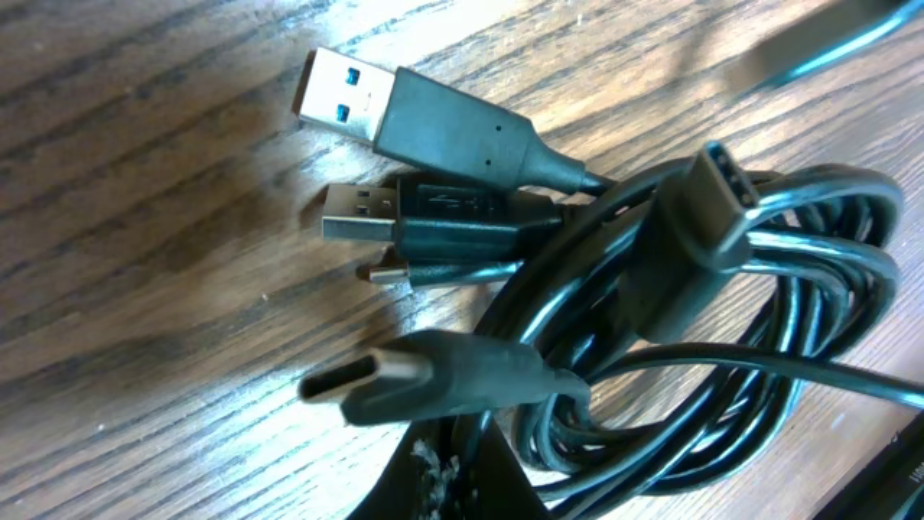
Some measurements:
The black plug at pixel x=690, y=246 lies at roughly 7.0 cm from the camera.
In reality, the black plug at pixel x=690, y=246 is 1.6 cm wide.
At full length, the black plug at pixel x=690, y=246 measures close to 3.0 cm.
